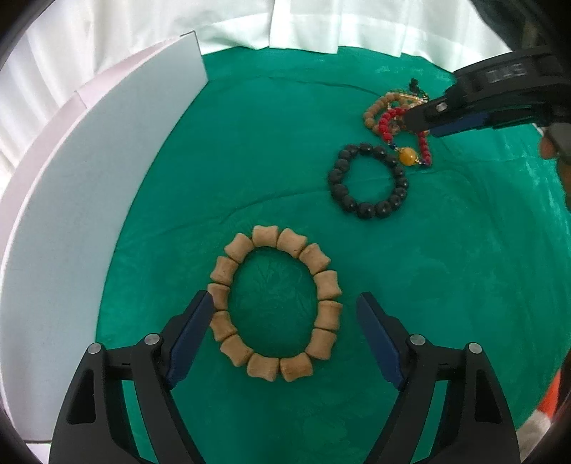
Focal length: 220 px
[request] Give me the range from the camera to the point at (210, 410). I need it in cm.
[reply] about 9.9cm
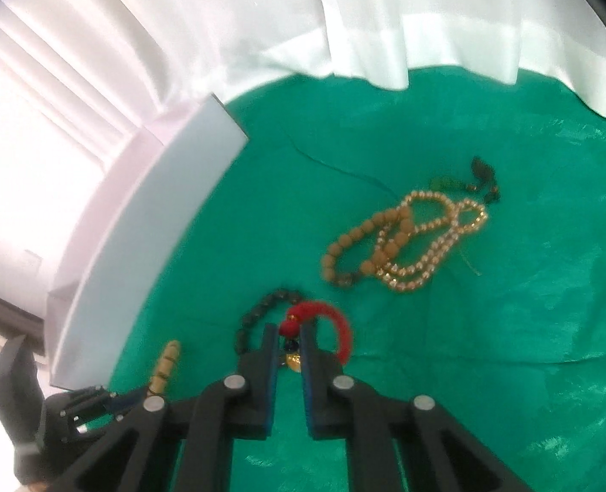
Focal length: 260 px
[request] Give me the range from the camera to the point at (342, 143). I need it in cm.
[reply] about 29.3cm
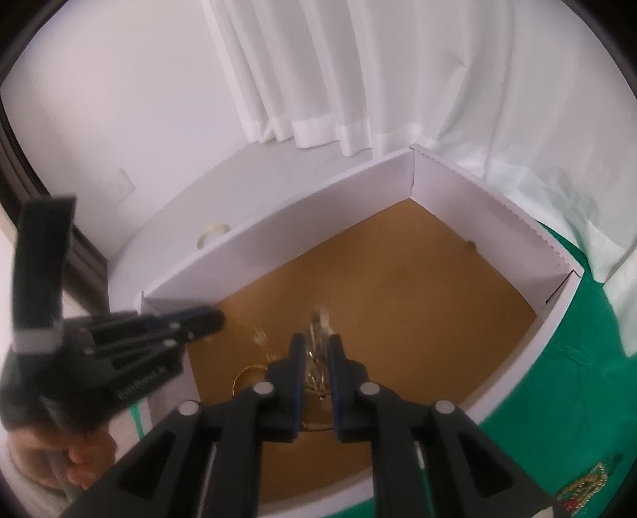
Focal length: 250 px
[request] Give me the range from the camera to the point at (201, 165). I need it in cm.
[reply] about 70.1cm
